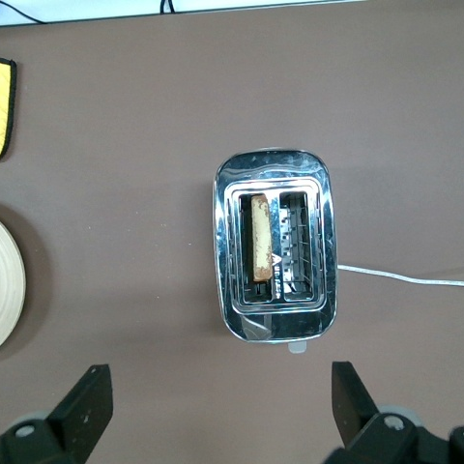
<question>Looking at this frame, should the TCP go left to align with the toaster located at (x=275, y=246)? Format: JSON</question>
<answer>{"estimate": false}</answer>
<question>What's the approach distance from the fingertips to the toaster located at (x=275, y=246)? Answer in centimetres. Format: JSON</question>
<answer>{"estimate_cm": 31.7}</answer>
